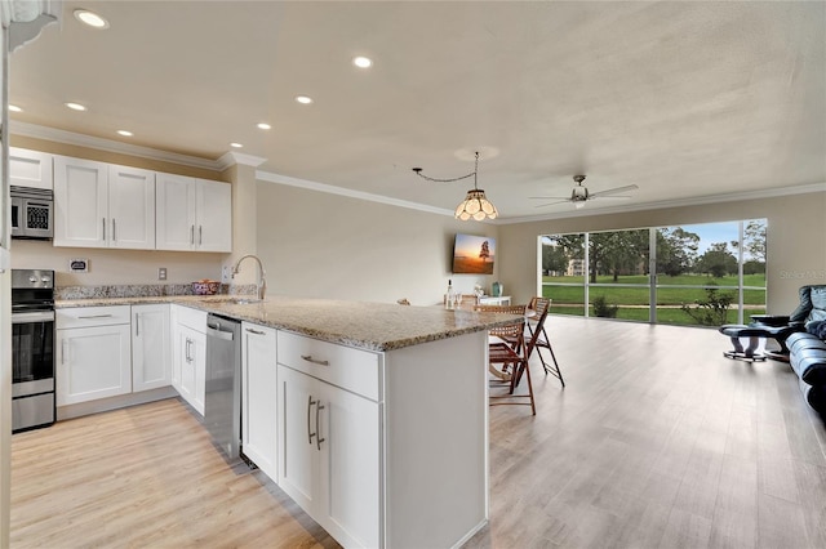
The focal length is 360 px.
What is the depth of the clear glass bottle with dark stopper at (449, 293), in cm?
353.4
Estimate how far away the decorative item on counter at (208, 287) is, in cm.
390.0
